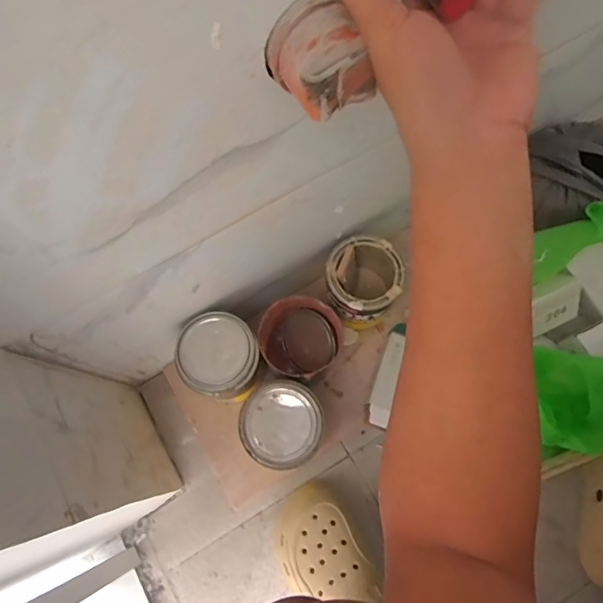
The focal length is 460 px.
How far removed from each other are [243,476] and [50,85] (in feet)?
1.849

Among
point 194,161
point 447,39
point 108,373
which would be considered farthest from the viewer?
point 108,373

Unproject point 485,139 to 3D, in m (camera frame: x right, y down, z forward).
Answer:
(0.093, -0.082, 0.229)

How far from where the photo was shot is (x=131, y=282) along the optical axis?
1.491ft

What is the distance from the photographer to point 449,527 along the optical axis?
262 mm

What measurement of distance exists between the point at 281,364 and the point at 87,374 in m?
0.272

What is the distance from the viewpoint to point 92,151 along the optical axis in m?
0.283

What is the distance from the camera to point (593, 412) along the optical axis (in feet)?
1.586

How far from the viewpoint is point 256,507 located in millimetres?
654

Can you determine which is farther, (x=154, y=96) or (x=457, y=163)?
(x=154, y=96)

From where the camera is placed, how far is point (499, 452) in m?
0.263

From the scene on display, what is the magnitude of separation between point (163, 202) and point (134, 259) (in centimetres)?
7.8

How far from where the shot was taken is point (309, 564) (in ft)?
1.904

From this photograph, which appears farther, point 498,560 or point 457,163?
point 498,560

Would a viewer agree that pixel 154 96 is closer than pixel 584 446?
Yes

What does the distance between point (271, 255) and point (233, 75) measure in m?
0.360

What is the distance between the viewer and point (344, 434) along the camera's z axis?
0.676m

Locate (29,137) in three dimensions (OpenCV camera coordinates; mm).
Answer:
(-150, -90, 251)

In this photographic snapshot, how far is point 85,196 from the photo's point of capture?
0.308 metres

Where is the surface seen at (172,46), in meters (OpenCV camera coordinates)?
(-0.071, -0.141, 0.252)

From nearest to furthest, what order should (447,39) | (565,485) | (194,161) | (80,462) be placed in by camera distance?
(447,39)
(194,161)
(80,462)
(565,485)

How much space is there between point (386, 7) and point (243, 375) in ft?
1.432

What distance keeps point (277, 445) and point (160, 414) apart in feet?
0.774
